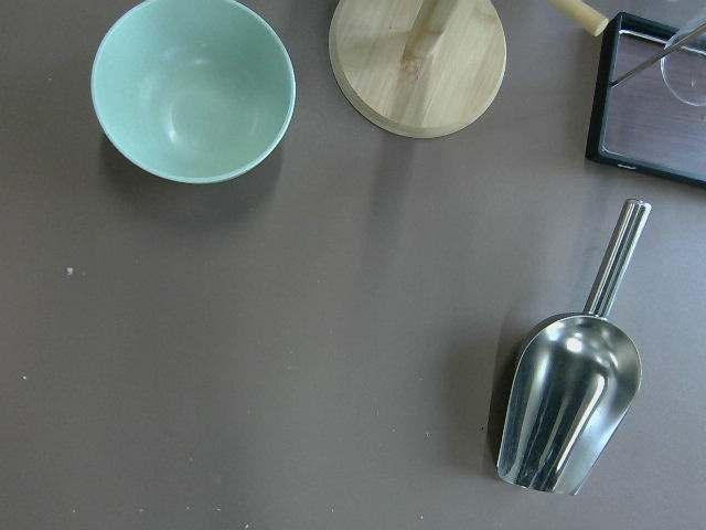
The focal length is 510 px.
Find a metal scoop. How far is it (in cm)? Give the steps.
Position in the image: (577, 372)
Edge pixels: (533, 331), (639, 358)
Span in pixels = √((639 - 533)² + (358 - 331)²) = 109 px
Real span ≈ 8.4 cm
Distance = focal length × real span / span in pixels = 510 × 8.4 / 109 = 39.3 cm
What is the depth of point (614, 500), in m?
0.42
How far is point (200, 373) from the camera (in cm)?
38.5
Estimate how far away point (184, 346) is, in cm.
38.5
